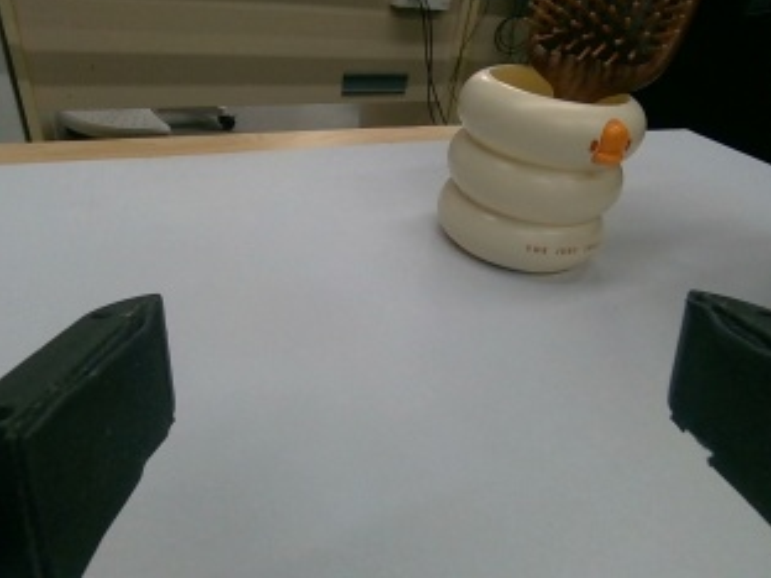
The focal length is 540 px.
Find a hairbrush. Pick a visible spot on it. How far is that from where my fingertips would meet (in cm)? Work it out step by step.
Where the fingertips would meet: at (409, 316), depth ≈ 11.4 cm
Hairbrush: at (609, 28), depth ≈ 28.3 cm
Forward = object depth - fingertip depth = 28.3 - 11.4 = 16.9 cm
Right of the fingertips ≈ 12.1 cm
Down from the fingertips ≈ -14.2 cm
Straight-line distance = √(forward² + right² + down²) = √(16.9² + 12.1² + (-14.2)²) = 25.2 cm
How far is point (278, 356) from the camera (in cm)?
23.5
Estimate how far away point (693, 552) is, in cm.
18.0
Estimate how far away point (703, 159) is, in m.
0.542
